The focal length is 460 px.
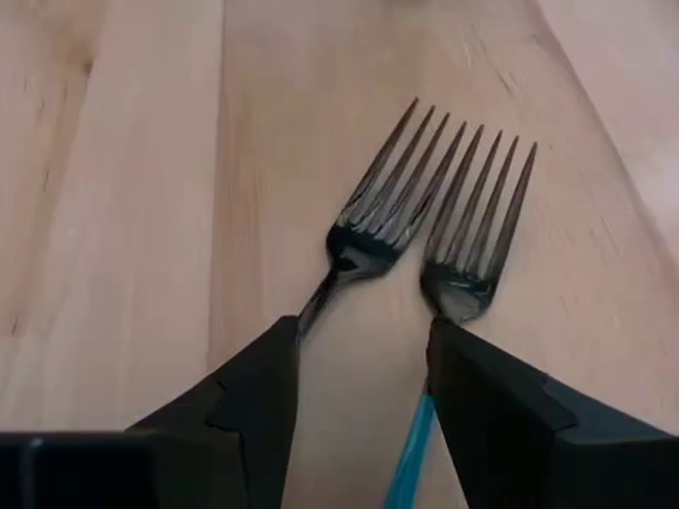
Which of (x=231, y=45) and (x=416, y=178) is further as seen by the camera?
(x=231, y=45)

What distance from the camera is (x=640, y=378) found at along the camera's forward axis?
11.5cm

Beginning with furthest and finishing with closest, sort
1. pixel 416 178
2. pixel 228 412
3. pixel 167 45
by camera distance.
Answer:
pixel 167 45
pixel 416 178
pixel 228 412

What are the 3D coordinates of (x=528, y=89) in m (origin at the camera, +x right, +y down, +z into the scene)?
(0.067, -0.059, 0.165)

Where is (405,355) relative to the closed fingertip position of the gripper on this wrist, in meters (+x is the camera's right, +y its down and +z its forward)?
(0.009, 0.006, 0.003)

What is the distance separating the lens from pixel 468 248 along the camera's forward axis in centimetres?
12.8

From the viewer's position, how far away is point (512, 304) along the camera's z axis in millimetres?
122

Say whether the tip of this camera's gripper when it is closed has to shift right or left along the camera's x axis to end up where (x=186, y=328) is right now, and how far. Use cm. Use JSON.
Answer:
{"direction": "left", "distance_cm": 4.5}

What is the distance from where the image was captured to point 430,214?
0.133m

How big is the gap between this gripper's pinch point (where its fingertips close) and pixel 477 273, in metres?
0.036

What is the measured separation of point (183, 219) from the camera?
4.97 inches

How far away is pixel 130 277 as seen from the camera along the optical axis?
4.58 inches

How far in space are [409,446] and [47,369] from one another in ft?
0.278

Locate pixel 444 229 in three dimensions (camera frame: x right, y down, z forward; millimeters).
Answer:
(30, -7, 130)

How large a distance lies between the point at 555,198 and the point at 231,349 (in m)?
0.105

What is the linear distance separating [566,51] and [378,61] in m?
0.075

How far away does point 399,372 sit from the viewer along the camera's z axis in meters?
0.111

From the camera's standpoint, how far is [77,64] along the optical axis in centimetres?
15.3

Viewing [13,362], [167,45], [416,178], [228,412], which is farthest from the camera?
[167,45]

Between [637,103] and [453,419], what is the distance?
14.2 centimetres

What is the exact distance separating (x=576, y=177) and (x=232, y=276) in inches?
4.35

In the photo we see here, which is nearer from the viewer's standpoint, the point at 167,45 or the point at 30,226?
the point at 30,226

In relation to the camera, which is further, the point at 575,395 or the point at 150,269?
the point at 150,269

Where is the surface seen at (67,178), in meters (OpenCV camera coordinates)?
(-0.079, -0.022, 0.130)

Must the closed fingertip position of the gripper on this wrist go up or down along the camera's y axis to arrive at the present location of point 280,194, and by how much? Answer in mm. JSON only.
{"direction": "up", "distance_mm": 37}

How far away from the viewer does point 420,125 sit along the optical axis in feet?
0.497

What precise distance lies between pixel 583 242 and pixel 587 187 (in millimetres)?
22
